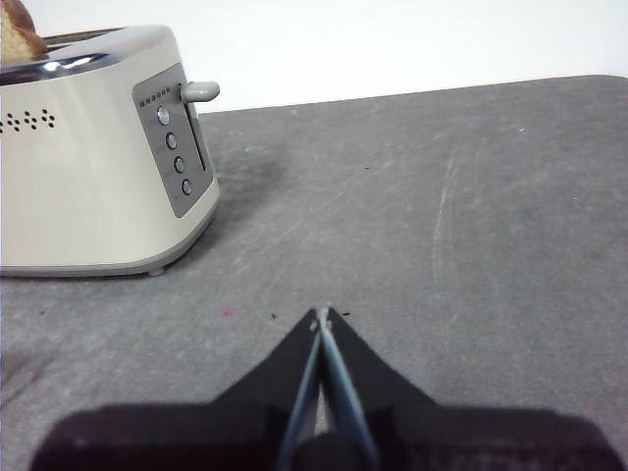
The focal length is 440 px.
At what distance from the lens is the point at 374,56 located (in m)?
0.716

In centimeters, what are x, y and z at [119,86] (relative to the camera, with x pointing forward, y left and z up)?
(30.7, 14.0, 10.2)

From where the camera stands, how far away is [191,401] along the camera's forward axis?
267 mm

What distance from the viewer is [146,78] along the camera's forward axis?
1.083ft

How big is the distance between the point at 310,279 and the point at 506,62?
54.8cm

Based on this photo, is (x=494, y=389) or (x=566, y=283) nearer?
(x=494, y=389)

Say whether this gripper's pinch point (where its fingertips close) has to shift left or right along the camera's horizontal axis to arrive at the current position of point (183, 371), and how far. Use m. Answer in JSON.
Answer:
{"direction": "left", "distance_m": 0.091}

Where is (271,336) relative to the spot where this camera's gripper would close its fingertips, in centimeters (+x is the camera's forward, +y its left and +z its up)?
(18.1, 3.6, -4.1)

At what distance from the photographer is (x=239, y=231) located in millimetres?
431

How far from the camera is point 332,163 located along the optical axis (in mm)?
539

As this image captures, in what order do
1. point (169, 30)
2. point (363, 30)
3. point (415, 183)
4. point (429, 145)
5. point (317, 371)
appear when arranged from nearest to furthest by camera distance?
point (317, 371)
point (169, 30)
point (415, 183)
point (429, 145)
point (363, 30)

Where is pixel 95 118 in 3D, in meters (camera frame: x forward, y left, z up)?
(0.303, 0.154, 0.079)

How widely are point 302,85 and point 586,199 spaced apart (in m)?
0.502

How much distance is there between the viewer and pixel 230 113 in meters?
0.784

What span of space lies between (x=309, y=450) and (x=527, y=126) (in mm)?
561

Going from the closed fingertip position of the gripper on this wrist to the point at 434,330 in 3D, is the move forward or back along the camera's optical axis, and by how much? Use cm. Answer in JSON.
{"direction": "forward", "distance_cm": 16.5}

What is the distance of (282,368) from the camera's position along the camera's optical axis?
3.61 inches

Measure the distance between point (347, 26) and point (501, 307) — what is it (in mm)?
553

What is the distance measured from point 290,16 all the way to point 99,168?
0.493m

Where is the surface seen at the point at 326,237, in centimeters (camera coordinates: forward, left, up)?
(40.0, -0.4, -0.4)

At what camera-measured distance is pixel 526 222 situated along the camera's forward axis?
37.7 cm

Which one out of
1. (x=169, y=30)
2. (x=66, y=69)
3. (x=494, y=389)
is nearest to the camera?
(x=494, y=389)

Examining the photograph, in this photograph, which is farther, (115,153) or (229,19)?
(229,19)

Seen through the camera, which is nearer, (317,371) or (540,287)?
(317,371)

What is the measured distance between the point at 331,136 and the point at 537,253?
1.155ft

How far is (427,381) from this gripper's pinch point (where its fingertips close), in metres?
0.157

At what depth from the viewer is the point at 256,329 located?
12.29 inches
